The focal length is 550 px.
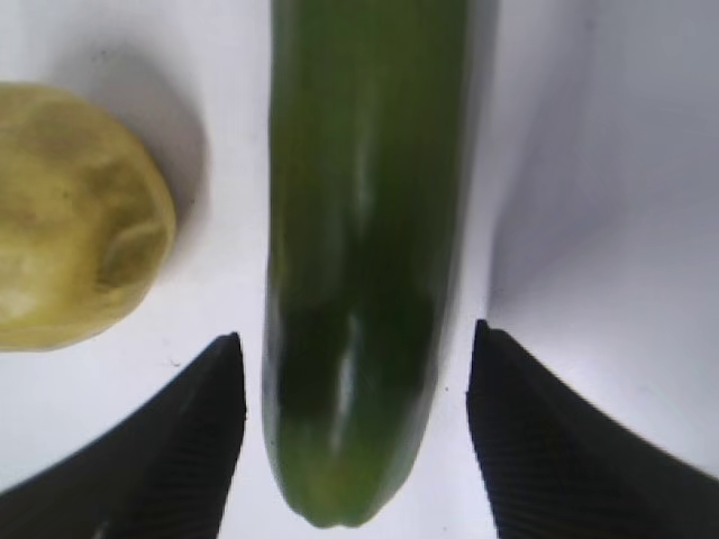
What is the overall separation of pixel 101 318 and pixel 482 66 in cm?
11.1

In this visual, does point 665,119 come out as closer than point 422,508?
Yes

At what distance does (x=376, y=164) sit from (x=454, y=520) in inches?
4.41

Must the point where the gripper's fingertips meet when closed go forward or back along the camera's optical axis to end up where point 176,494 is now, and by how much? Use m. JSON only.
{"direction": "back", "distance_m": 0.044}

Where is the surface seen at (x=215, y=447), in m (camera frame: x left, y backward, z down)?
(0.026, -0.096, 0.035)

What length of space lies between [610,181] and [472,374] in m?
0.052

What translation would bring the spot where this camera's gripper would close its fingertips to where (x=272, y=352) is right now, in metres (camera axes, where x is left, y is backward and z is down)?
(0.019, -0.004, -0.002)

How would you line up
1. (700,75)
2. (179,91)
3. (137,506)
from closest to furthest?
(137,506)
(700,75)
(179,91)

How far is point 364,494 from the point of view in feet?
0.410

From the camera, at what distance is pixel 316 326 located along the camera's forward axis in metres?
0.113

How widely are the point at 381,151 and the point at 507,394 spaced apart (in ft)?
0.162

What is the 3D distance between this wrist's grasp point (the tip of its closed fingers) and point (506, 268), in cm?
4.4

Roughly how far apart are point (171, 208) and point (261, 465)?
90 mm

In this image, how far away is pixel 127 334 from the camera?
0.623 ft

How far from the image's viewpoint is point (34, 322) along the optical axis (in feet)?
0.420

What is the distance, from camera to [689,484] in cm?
6.6

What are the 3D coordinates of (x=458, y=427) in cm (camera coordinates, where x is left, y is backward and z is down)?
(-2.6, -15.1, 4.9)

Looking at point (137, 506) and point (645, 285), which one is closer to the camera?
point (137, 506)

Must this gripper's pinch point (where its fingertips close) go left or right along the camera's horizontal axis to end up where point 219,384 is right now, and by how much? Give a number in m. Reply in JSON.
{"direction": "left", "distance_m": 0.024}

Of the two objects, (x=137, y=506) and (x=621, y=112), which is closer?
(x=137, y=506)

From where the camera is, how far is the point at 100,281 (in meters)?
0.131

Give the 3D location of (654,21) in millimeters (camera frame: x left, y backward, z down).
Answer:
(-59, -112, -46)

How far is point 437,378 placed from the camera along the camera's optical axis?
14.6cm

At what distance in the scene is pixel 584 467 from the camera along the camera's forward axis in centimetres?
7.0

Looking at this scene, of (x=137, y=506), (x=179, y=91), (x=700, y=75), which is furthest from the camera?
(x=179, y=91)

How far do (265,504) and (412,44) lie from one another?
0.513 ft

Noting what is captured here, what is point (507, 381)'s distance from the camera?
9.6 centimetres
